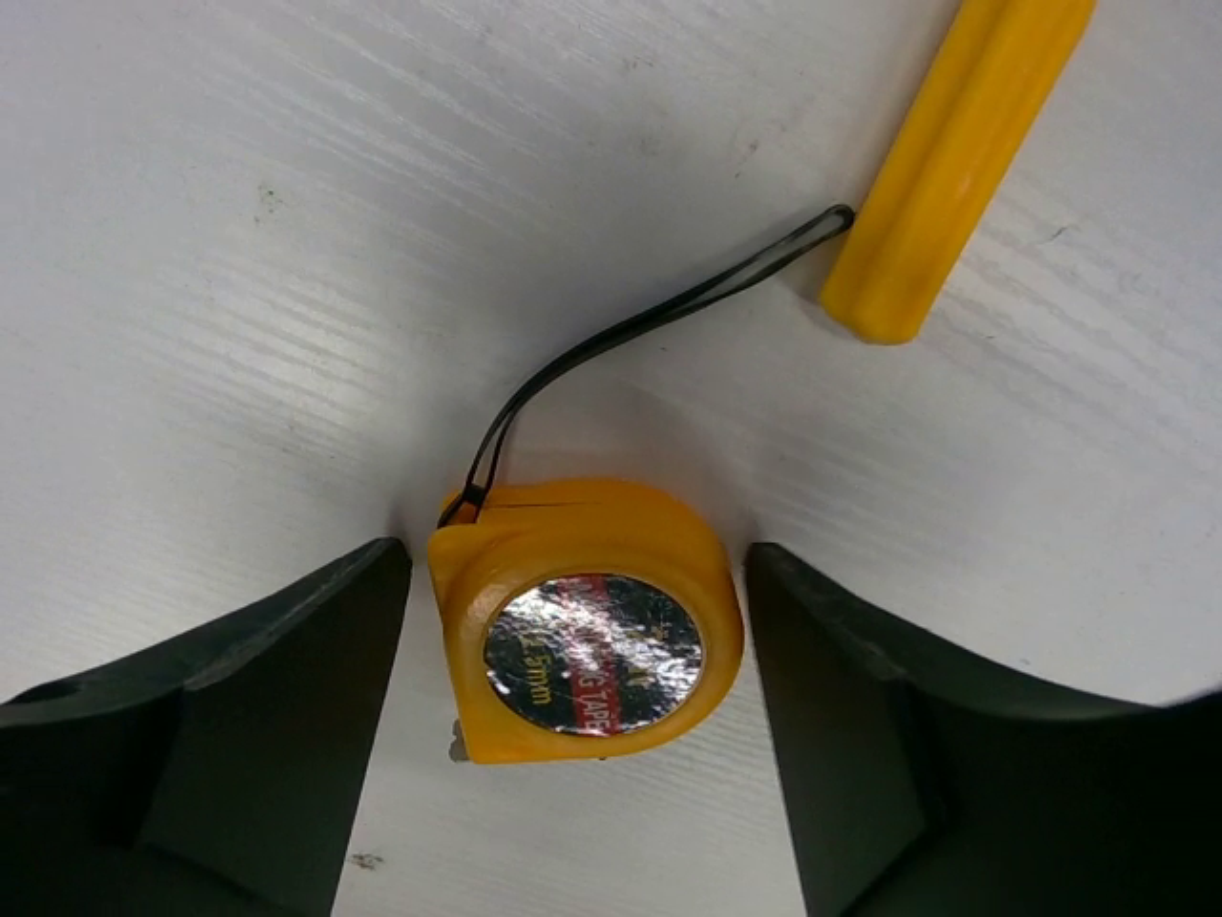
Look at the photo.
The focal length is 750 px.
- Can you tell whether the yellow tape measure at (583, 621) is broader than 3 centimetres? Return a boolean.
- true
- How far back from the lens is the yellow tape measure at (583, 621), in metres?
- 0.130 metres
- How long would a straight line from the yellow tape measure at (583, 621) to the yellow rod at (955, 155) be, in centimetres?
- 9.2 centimetres
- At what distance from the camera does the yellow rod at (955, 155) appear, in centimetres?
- 10.3 centimetres
